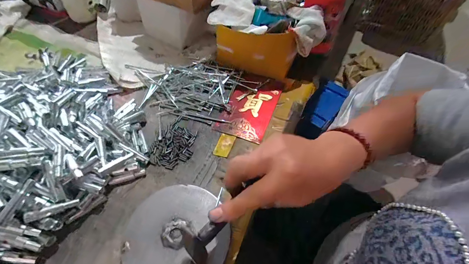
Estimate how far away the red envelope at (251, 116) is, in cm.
42.4
